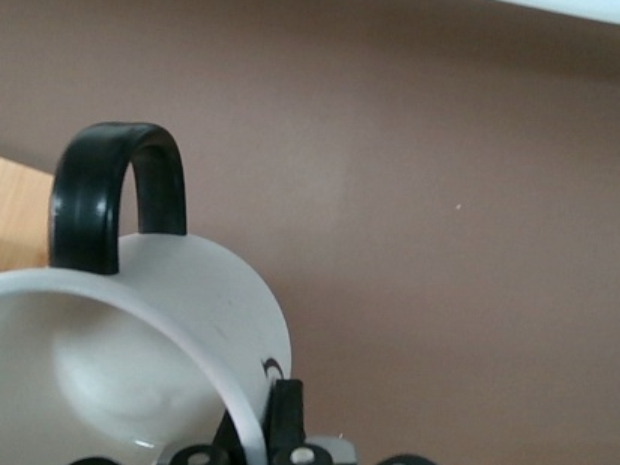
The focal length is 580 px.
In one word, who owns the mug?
Unknown
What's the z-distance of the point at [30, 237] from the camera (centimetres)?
47.6cm
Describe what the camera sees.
A white mug with a black handle lies on its side at the lower left, with black gripper parts at its rim. Behind it is a plain brownish surface, with a bit of light wood at the left edge and something pale in the top right corner.
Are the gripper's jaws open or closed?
Closed on the mug's rim
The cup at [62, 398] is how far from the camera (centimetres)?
18.6cm
